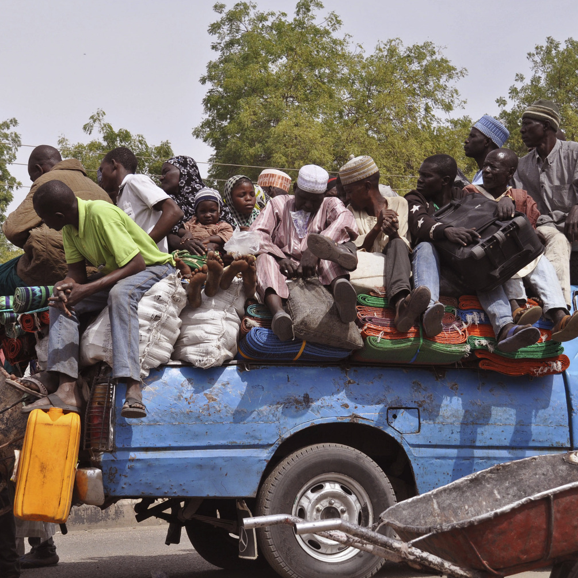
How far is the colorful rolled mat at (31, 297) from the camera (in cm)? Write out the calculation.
Opposite edges: (13, 297), (52, 295)
True size ≈ 24.0 cm
Apparent size = √((52 - 13)² + (297 - 295)²) = 39 px
Focal length ≈ 780 px
Distance from the camera = focal length · true size / apparent size = 780 · 24.0 / 39 = 480.0 cm
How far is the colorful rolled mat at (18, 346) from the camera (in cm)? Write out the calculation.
Opposite edges: (1, 344), (36, 344)
True size ≈ 23.3 cm
Apparent size = 36 - 1 = 35 px
Distance from the camera = focal length · true size / apparent size = 780 · 23.3 / 35 = 519.3 cm
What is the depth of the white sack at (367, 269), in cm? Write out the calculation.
Opposite edges: (363, 250), (363, 293)
True size ≈ 30.0 cm
Apparent size = 293 - 250 = 43 px
Distance from the camera = focal length · true size / apparent size = 780 · 30.0 / 43 = 544.2 cm
